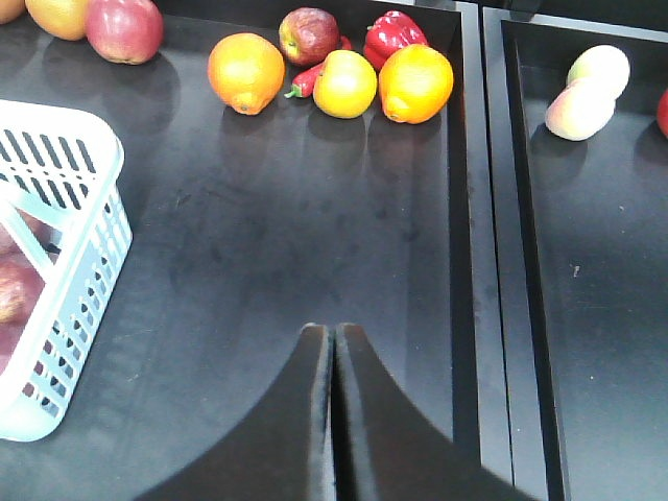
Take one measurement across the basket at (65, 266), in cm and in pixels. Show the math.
True span ≈ 26.1 cm
Endpoints: (65, 109), (65, 412)
Span in pixels = 412 − 109 = 303 px
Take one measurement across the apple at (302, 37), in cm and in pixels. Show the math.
True span ≈ 8.0 cm
Endpoints: (279, 37), (339, 37)
Span in pixels = 339 − 279 = 60 px
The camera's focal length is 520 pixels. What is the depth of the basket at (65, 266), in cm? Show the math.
Distance from the camera = focal length × true span / span in pixels = 520 × 26.1 / 303 = 44.8 cm
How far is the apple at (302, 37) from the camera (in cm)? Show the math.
Distance from the camera = focal length × true span / span in pixels = 520 × 8.0 / 60 = 69.3 cm
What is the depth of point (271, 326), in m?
0.517
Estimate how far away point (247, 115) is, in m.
0.673
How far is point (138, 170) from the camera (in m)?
0.610
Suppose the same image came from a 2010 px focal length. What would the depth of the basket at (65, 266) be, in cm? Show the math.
Distance from the camera = focal length × true span / span in pixels = 2010 × 26.1 / 303 = 173.1 cm
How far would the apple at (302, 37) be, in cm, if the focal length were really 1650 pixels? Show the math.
Distance from the camera = focal length × true span / span in pixels = 1650 × 8.0 / 60 = 220.0 cm
